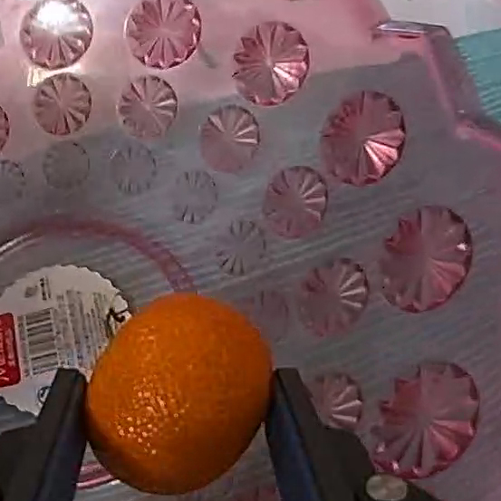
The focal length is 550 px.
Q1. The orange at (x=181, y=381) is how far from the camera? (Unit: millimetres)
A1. That's 102 mm.

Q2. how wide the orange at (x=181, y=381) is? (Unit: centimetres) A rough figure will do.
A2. Something like 3 cm.

